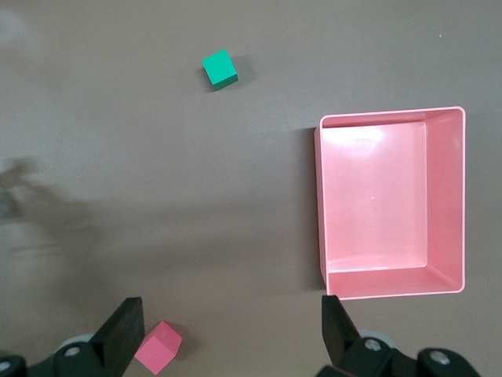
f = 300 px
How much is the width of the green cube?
The span of the green cube from edge to edge is 2 inches.
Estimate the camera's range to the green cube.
The distance between the lens and the green cube is 22 inches.
